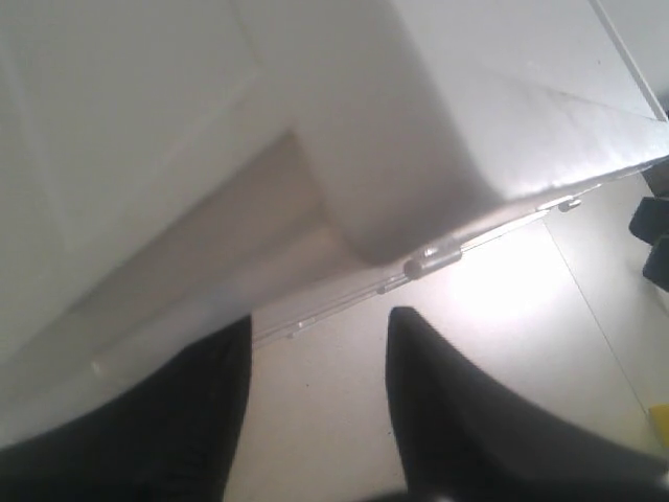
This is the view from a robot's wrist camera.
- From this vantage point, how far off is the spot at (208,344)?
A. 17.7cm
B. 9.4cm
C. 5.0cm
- B.
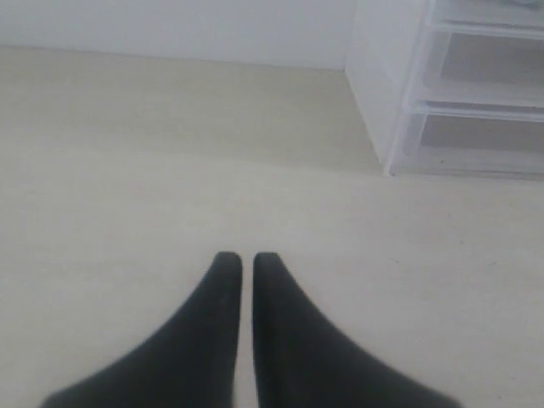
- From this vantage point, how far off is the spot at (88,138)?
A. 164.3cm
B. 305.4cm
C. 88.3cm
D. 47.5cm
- D.
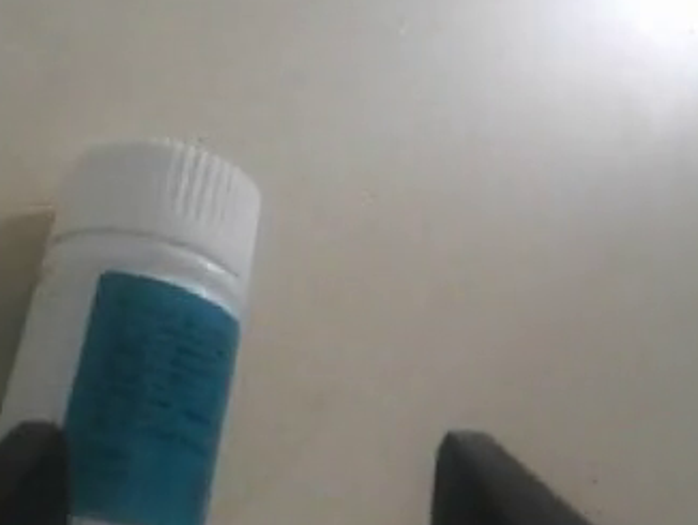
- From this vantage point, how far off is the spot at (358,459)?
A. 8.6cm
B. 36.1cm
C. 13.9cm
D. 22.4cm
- D.
